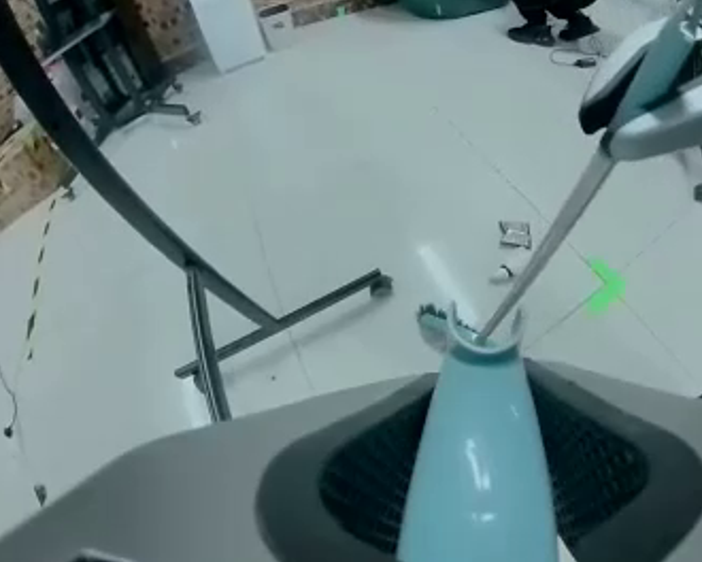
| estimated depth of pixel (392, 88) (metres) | 1.243 |
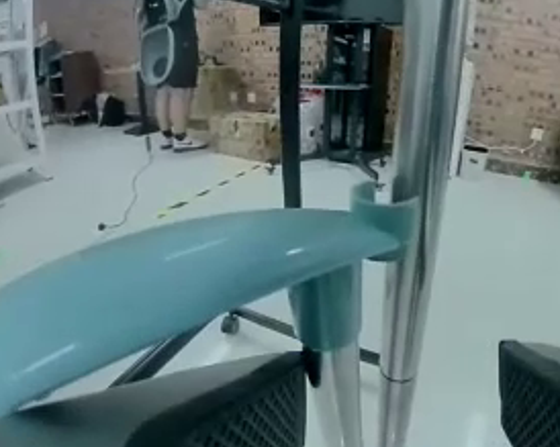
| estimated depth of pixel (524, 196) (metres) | 1.495 |
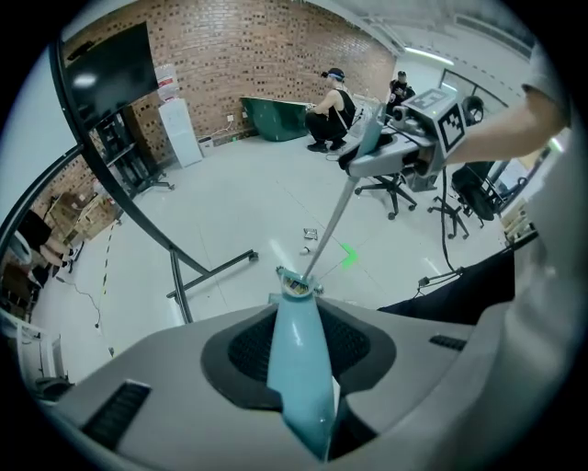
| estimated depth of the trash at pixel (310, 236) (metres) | 0.899 |
